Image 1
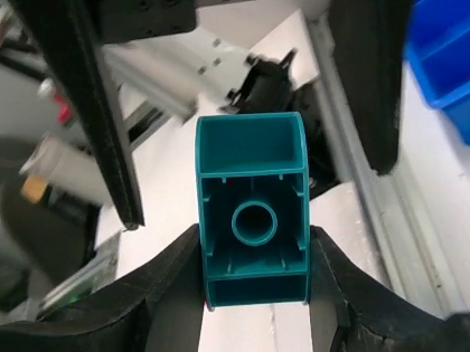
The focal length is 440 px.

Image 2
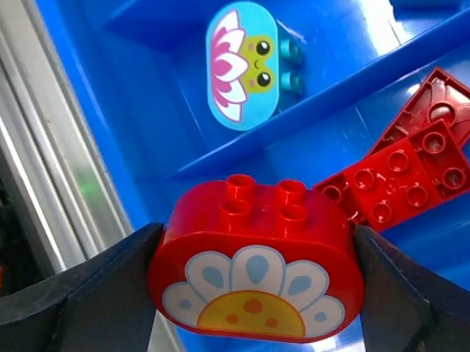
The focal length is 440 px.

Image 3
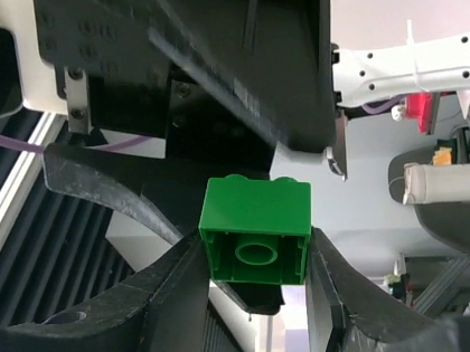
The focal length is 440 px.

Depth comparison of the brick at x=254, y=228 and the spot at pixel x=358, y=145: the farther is the spot at pixel x=358, y=145.
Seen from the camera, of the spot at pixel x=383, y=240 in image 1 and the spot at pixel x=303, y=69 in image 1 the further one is the spot at pixel x=303, y=69 in image 1.
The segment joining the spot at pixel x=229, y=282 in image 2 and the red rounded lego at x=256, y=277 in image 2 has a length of 8 millimeters.
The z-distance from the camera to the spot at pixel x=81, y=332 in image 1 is 63 millimeters.
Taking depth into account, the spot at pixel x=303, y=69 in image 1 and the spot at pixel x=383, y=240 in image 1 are 332 millimeters apart.
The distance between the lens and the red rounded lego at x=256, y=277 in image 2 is 122 millimeters.
